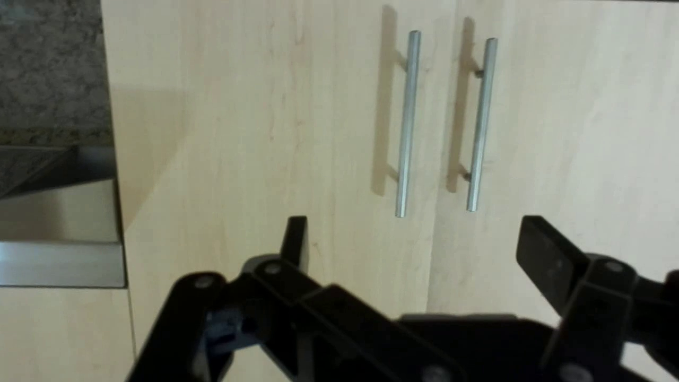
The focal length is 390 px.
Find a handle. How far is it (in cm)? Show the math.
Position in the image: (416, 35)
Endpoints: (400, 217), (415, 30)
Size in pixels = sqrt((415 - 400)^2 + (217 - 30)^2) = 188 px
True size ≈ 21.8 cm
Depth = focal length * true size / size in pixels = 390 * 21.8 / 188 = 45.2 cm
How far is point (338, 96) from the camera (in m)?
0.477
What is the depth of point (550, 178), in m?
0.506
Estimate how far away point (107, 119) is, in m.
0.759
